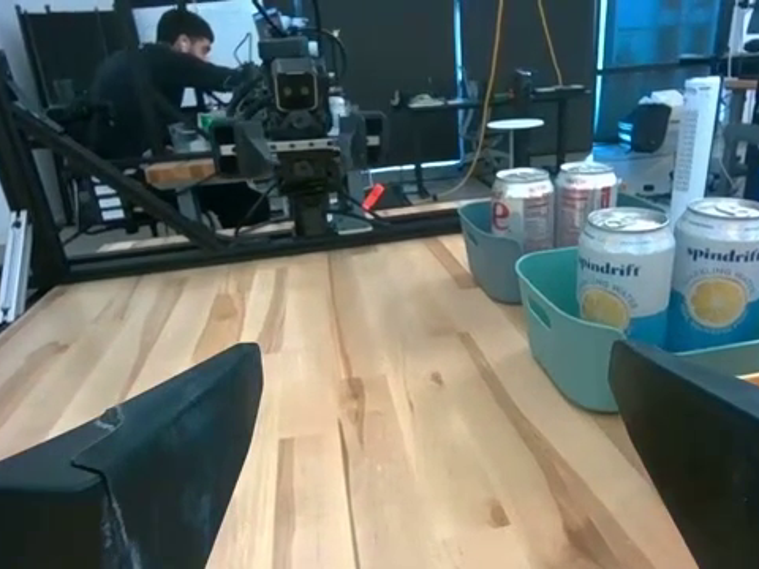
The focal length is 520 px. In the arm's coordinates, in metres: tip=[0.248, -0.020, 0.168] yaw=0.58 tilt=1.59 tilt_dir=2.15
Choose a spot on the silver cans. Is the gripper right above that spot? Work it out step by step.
Silver cans: pixel (720, 277)
Going straight down, the gripper lands: below the picture
Error right in the picture ≈ 0.210 m
Error up in the picture ≈ 0.245 m
Picture right, in the arm's axes = (cos(yaw), sin(yaw)) = (cos(0.58), sin(0.58)) = (0.836, 0.548)
Picture up, in the arm's axes = (-sin(yaw), cos(yaw)) = (-0.548, 0.836)
Move = error right · picture right + error up · picture up = 0.210 · (0.836, 0.548) + 0.245 · (-0.548, 0.836) = (0.041, 0.320) m
Goal = tip + move = (0.248, -0.020) + (0.041, 0.320) = (0.289, 0.300) m
Distance to move = √(0.041² + 0.320²) = 0.323 m
Lined up (within 0.02 m)? 0.323 ≥ 0.02, so no
